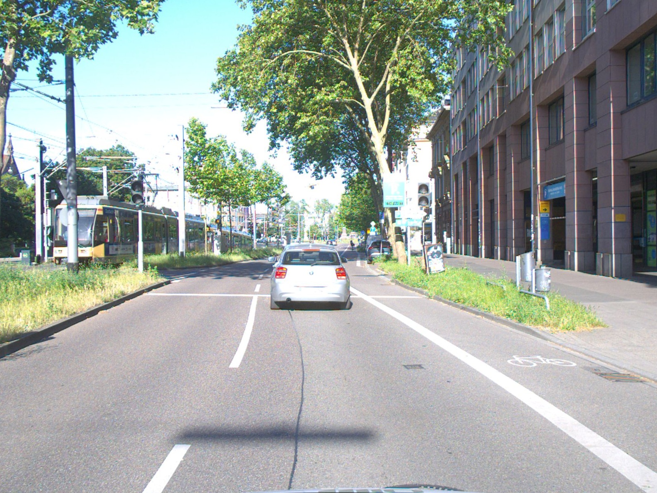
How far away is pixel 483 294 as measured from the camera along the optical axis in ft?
48.5

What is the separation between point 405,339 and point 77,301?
22.3ft

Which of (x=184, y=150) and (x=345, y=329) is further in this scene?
(x=184, y=150)

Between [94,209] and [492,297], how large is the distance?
22.5 m

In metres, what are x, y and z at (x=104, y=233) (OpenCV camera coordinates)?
(-11.29, -0.61, 33.47)

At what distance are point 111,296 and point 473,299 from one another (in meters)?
8.25

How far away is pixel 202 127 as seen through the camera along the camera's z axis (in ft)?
136

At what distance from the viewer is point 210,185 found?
41942mm

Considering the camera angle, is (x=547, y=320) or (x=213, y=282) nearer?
(x=547, y=320)

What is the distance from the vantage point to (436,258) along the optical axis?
70.3 feet

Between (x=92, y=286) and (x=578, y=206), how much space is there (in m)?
18.8

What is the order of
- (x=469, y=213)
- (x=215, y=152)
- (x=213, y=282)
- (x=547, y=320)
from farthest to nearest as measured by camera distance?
(x=469, y=213) > (x=215, y=152) > (x=213, y=282) > (x=547, y=320)

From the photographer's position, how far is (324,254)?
1388 centimetres

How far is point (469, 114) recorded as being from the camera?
52.1 metres

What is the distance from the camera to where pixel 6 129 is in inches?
587

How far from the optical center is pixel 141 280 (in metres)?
19.1

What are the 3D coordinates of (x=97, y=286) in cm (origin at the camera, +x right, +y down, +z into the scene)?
(-536, 89, 1547)

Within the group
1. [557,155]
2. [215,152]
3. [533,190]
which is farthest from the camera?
[215,152]

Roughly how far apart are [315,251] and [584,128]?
52.1 ft

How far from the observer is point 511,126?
3713 centimetres

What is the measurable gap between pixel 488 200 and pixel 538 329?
36.4 meters

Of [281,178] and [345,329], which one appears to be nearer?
[345,329]

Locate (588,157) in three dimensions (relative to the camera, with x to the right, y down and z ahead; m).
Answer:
(10.02, -3.26, 25.39)
